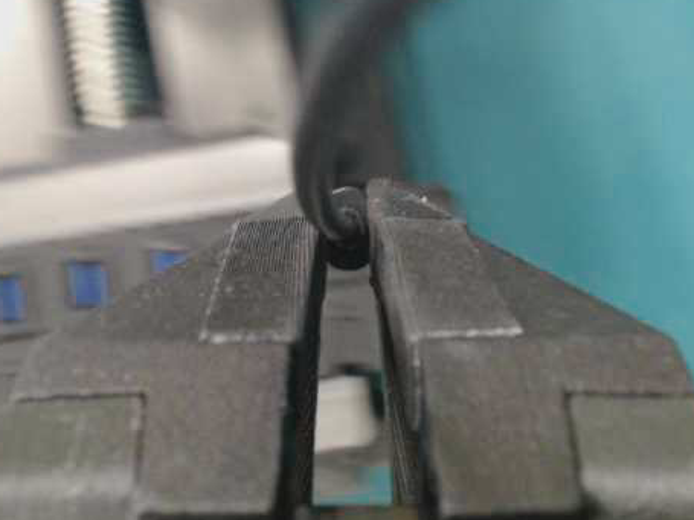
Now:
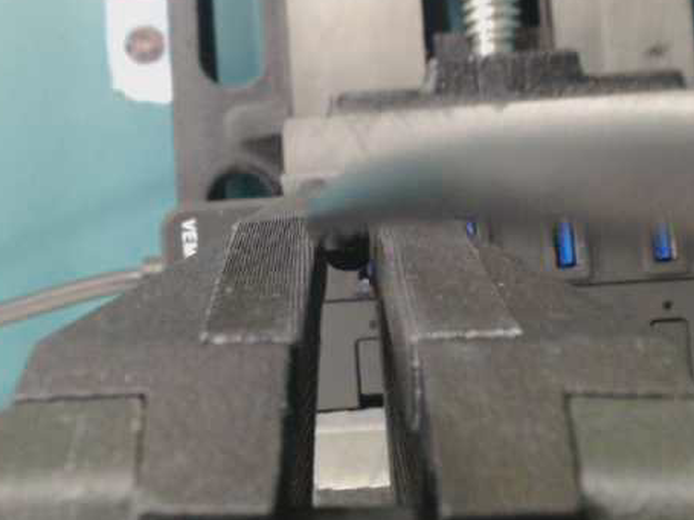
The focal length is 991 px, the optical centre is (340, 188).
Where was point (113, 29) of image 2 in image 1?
out of view
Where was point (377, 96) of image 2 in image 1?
[3, 167]
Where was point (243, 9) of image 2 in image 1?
out of view
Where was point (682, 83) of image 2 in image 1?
[257, 134]
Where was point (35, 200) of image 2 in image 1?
out of view
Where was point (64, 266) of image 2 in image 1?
out of view
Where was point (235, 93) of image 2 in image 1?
out of view
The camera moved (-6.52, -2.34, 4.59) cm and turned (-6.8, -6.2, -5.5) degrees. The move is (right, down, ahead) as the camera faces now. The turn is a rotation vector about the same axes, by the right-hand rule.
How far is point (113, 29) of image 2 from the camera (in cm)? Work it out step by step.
In image 1: out of view, so can't triangulate
Estimated depth ≈ 26.9 cm
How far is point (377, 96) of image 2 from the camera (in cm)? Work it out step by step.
In image 1: (3, 167)
Lens distortion: small
Without the rotation = (3, 167) rotated by (6.8, 6.2, 5.5) degrees = (125, 24)
Disparity in x = 125 - 377 = -252 px
Pixels from centre = 125 - 340 = -215 px
Depth = (focal length · move right - pixels from centre · move ahead) / disparity = (991 · (-6.52) - (-215) · 4.59) / (-252) = (-6461.32 - (-986.85)) / (-252) = -5474.47 / (-252) = 21.7 cm
